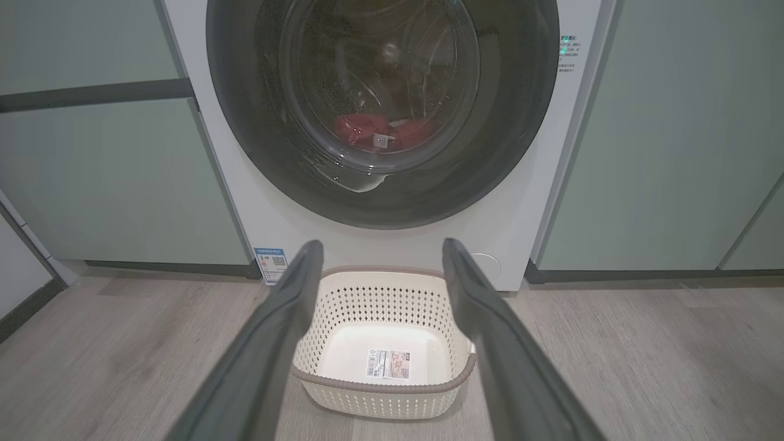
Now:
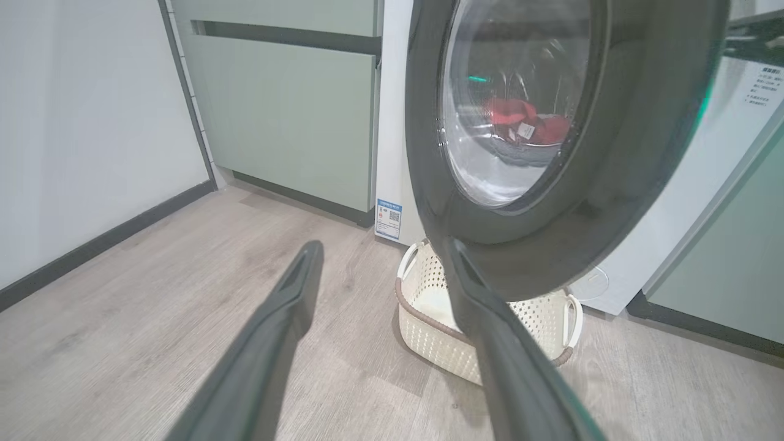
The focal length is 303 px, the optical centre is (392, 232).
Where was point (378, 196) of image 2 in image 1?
[254, 245]
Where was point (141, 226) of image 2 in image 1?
out of view
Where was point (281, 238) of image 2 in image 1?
[156, 324]
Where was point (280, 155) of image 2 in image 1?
[125, 229]
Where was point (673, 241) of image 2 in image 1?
[538, 212]
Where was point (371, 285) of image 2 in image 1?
hidden
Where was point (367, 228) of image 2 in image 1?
[258, 279]
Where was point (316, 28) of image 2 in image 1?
[110, 81]
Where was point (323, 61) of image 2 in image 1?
[132, 116]
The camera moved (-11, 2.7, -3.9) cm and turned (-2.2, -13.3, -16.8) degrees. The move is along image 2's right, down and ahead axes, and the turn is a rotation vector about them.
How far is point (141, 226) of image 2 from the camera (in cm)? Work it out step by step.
In image 1: out of view, so can't triangulate
Estimated depth: about 86.0 cm
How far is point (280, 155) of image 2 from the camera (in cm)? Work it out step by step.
In image 1: (125, 229)
Lens distortion: too large to triangulate
Estimated depth: about 85.9 cm
